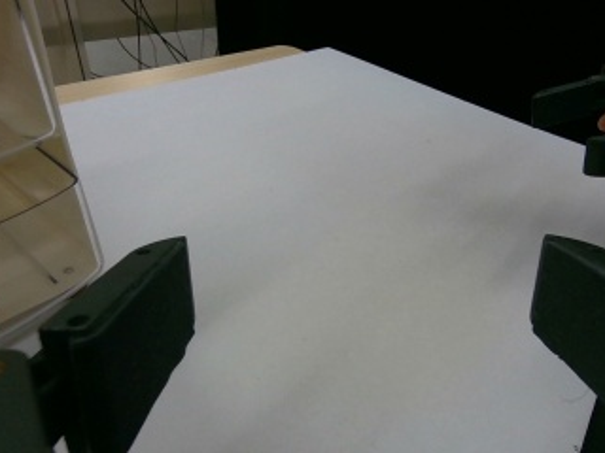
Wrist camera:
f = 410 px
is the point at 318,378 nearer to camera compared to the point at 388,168 Yes.
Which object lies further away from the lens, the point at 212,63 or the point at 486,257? The point at 212,63.
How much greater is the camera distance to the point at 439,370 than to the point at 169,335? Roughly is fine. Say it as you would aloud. Fifteen centimetres.
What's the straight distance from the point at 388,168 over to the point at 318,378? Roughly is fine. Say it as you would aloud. Twenty-four centimetres.
